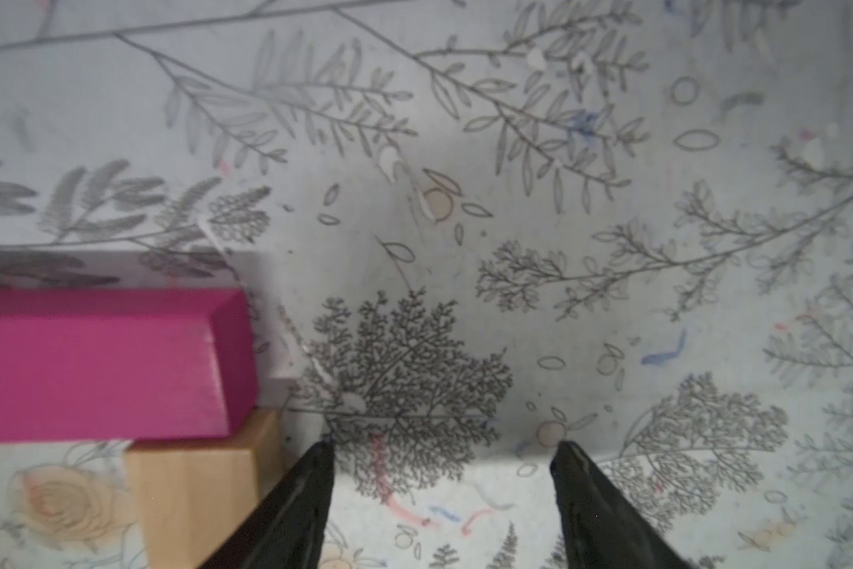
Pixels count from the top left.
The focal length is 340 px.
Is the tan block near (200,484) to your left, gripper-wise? yep
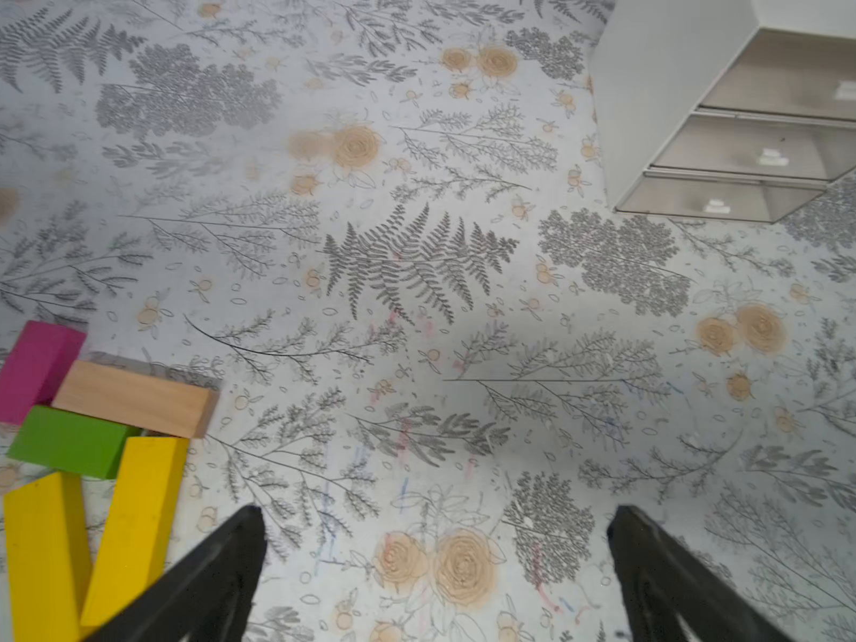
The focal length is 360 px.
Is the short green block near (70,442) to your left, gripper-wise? yep
